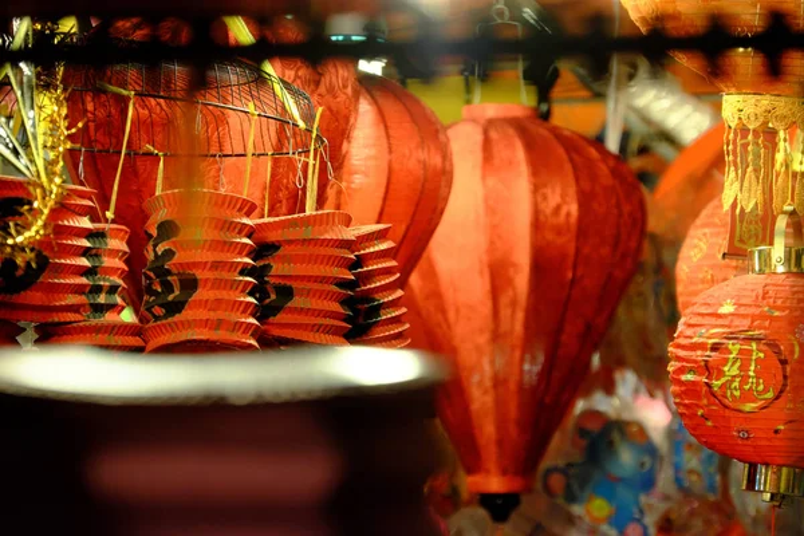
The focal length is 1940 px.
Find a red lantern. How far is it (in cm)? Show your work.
Pixel: (520, 286)
Opposite edges: (492, 511), (544, 125)
Size in pixels = sqrt((544 - 492)^2 + (511 - 125)^2) = 389 px
True size: about 42.4 cm
Depth = focal length * true size / size in pixels = 1940 * 42.4 / 389 = 211.5 cm
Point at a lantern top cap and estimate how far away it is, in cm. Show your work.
Pixel: (497, 111)
Opposite edges: (461, 113), (535, 111)
Size in pixels = sqrt((535 - 461)^2 + (113 - 111)^2) = 74 px
True size: about 8.3 cm
Depth = focal length * true size / size in pixels = 1940 * 8.3 / 74 = 217.6 cm
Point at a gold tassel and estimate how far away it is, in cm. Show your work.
Pixel: (730, 173)
Opposite edges: (729, 129), (729, 208)
Size in pixels = 208 - 129 = 79 px
True size: about 7.1 cm
Depth = focal length * true size / size in pixels = 1940 * 7.1 / 79 = 174.4 cm
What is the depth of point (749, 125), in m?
1.730
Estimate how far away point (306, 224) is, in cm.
144.6
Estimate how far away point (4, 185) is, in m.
1.331
